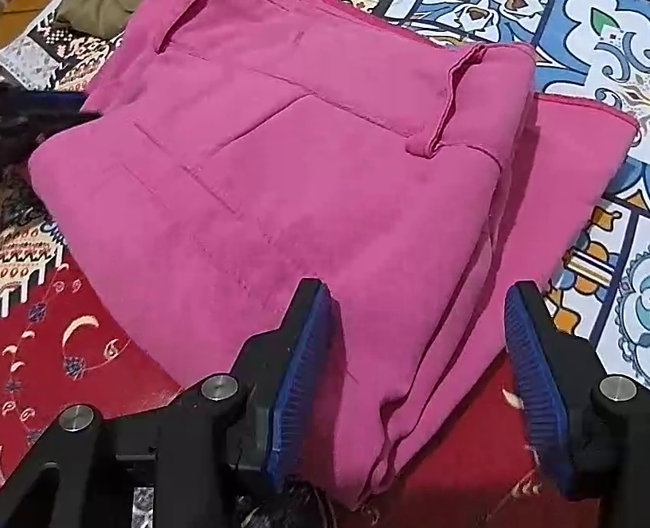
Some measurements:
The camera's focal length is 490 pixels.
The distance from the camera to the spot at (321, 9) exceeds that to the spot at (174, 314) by 7.0 cm.
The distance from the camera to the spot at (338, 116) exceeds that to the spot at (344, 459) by 4.5 cm.
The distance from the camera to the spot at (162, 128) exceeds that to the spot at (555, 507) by 6.2 cm.
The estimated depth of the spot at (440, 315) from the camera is 12.5 cm.
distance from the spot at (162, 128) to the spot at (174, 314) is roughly 8.0 cm
